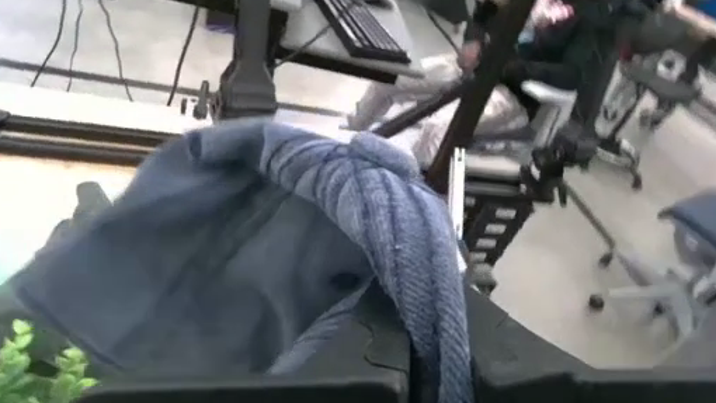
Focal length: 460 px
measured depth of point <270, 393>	3.5 centimeters
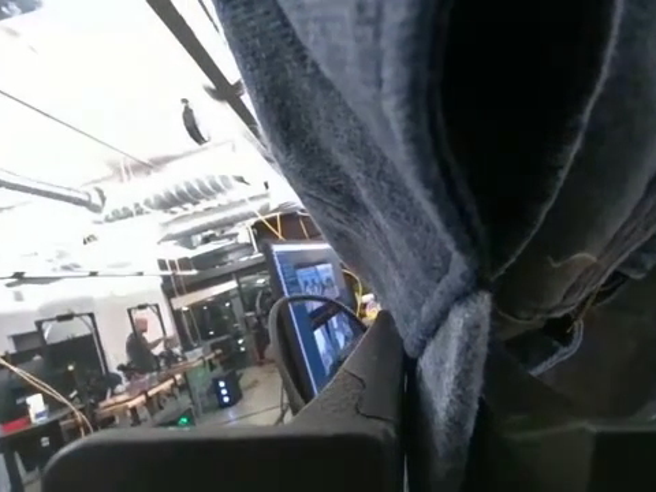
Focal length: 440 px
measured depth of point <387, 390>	6.7 centimeters
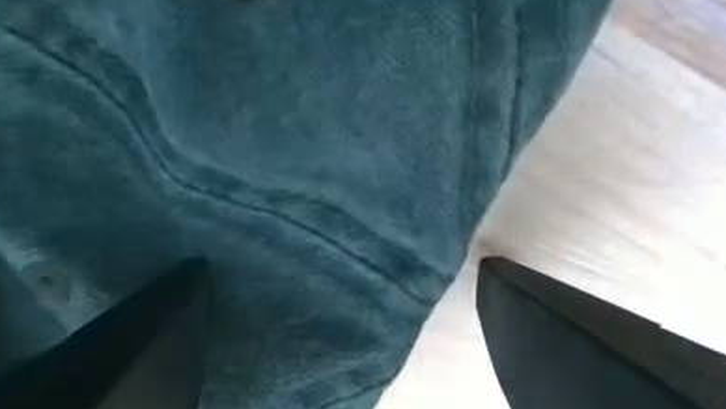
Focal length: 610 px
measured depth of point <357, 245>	10.2 centimeters
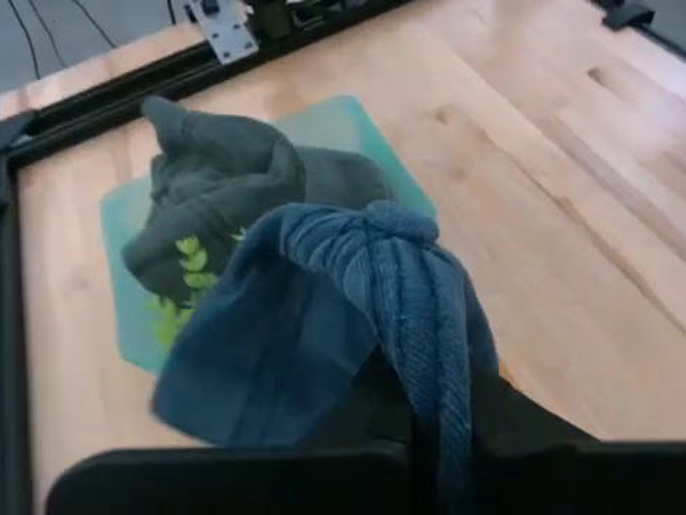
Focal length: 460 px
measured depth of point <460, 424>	6.6 centimeters
